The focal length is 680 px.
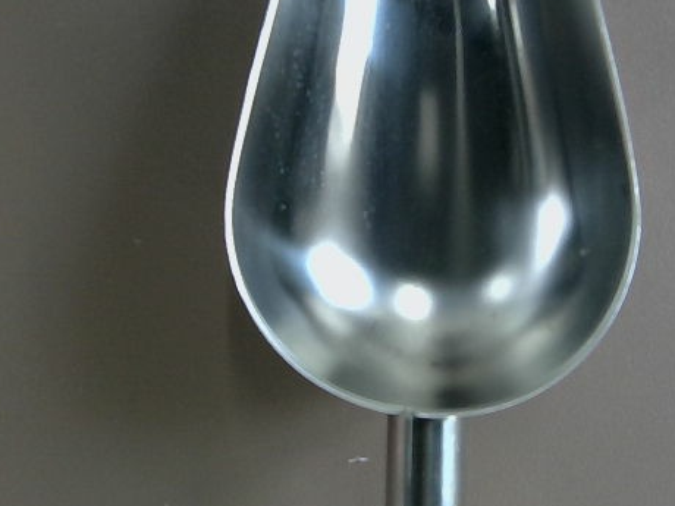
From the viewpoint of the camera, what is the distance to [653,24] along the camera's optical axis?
0.620ft

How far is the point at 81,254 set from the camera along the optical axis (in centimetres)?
20.4

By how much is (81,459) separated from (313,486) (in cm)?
6.9

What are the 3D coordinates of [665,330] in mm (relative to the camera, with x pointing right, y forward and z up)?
(96, 195, -23)

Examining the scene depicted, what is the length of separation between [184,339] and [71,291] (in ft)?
0.118

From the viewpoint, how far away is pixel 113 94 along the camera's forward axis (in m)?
0.200

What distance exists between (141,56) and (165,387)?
97 mm

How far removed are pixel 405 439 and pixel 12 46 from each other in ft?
0.531

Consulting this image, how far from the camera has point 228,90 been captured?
19.8 cm

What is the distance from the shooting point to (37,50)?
20.0 cm

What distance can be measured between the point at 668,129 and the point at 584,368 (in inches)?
2.91

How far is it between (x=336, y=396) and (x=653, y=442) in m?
0.094

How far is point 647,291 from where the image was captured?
19.4 cm

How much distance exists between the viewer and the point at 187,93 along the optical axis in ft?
0.652

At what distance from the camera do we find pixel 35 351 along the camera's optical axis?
207 millimetres

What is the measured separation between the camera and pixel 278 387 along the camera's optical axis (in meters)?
0.203

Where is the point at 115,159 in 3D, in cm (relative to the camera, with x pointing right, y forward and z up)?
(-6.5, 20.1, 2.8)

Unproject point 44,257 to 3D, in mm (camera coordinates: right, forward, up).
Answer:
(-86, 205, -1)
